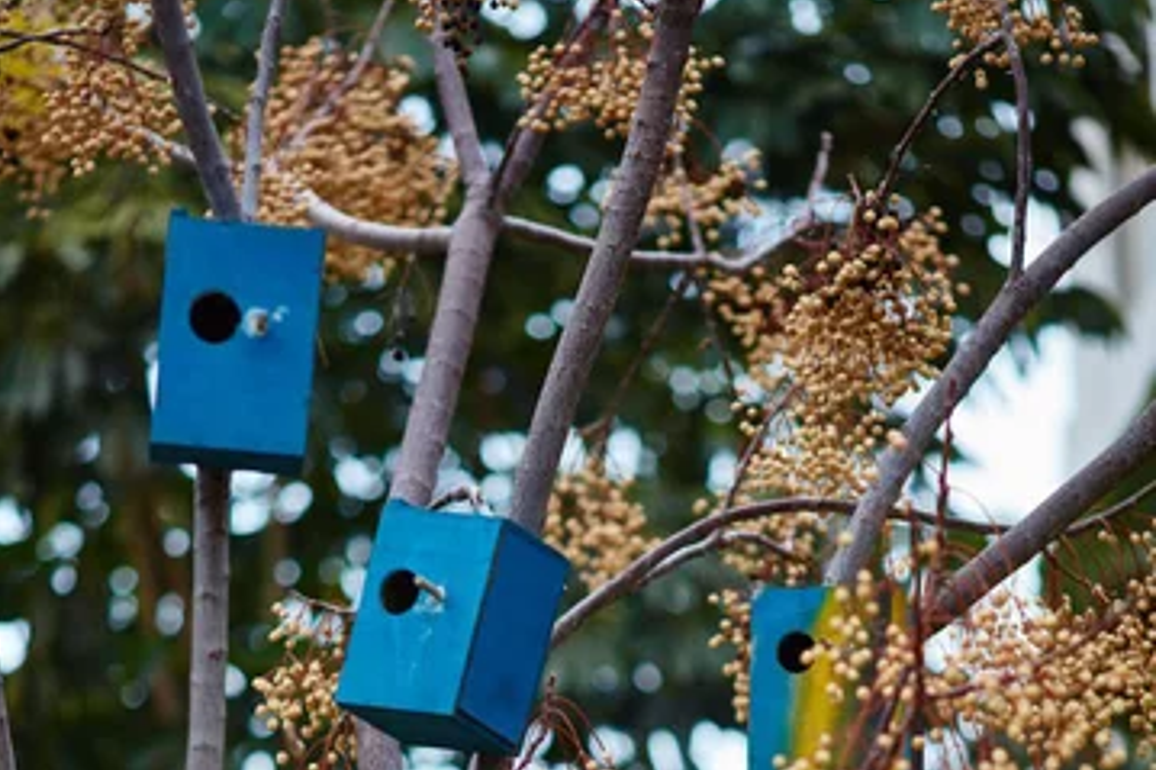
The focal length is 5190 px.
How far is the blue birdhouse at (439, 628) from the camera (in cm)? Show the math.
Edges: (478, 511), (418, 747)
Actual size ≈ 24.5 cm
Size in the image = sqrt((478 - 418)^2 + (747 - 511)^2) = 244 px
Depth = focal length * actual size / size in the image = 5190 * 24.5 / 244 = 521.1 cm
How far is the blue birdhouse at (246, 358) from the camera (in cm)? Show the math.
Edges: (247, 221), (225, 468)
Actual size ≈ 24.6 cm
Size in the image = sqrt((247 - 225)^2 + (468 - 221)^2) = 248 px
Depth = focal length * actual size / size in the image = 5190 * 24.6 / 248 = 514.8 cm
